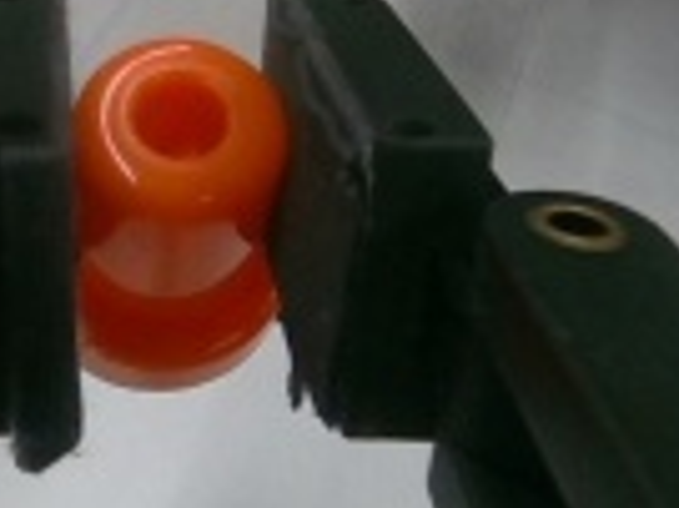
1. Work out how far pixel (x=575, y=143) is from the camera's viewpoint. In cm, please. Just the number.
27
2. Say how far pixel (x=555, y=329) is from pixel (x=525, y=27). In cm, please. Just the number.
23
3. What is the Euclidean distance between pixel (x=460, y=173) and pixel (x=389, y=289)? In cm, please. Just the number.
1
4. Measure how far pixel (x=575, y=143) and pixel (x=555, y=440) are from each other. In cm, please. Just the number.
21
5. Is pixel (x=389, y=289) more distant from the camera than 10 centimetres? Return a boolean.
false
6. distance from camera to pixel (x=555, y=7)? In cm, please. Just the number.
30
